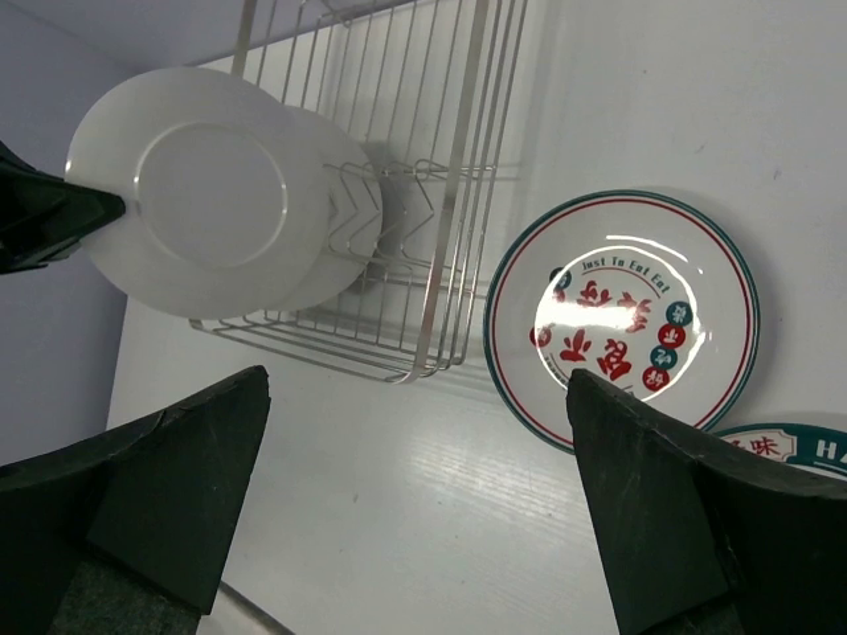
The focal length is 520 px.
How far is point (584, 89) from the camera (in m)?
0.433
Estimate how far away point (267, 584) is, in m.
0.588
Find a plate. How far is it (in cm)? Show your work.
Position in the image: (625, 287)
Edges: (484, 337), (756, 294)
Apparent size = √((756 - 484)² + (337 - 294)²) = 275 px
Physical size ≈ 19.8 cm
Distance = focal length · physical size / apparent size = 520 · 19.8 / 275 = 37.4 cm
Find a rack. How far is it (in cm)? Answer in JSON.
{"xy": [413, 76], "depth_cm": 53.9}
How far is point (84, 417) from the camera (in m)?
0.870
